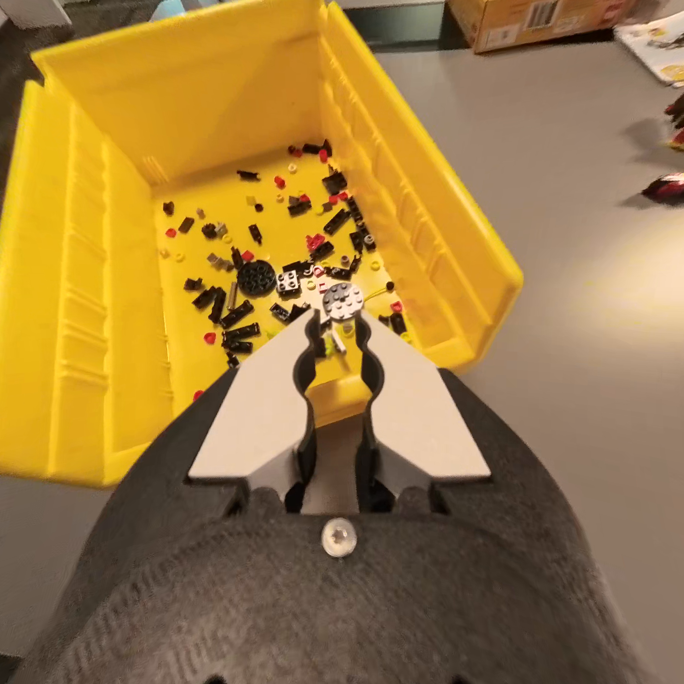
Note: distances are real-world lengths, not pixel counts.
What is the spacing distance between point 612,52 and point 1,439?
59.6 centimetres

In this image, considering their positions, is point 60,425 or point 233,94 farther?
point 233,94

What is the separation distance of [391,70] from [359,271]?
0.936 feet

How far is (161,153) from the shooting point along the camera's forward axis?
0.269 meters

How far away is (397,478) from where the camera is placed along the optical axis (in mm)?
70

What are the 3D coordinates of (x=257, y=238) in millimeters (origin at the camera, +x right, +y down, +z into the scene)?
(-73, -90, 248)

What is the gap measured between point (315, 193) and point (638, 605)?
1.148ft

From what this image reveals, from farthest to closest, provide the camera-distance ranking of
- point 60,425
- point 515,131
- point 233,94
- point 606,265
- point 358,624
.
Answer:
1. point 515,131
2. point 233,94
3. point 606,265
4. point 60,425
5. point 358,624

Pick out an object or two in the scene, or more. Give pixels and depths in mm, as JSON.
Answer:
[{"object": "black round plate", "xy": [256, 277], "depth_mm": 233}, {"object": "yellow bin", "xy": [92, 259], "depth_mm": 183}, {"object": "grey round plate", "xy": [343, 300], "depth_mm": 216}]

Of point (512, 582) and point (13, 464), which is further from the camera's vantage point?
point (13, 464)

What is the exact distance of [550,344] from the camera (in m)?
0.204

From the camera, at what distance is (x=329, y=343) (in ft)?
0.687

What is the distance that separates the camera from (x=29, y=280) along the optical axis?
0.457ft

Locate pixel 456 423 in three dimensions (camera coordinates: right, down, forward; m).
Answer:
(0.031, 0.022, 0.076)

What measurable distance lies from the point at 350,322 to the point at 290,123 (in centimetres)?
21.6

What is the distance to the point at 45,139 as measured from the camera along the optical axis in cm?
18.2

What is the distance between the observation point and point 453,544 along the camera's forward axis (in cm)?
4.9

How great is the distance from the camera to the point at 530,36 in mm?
325
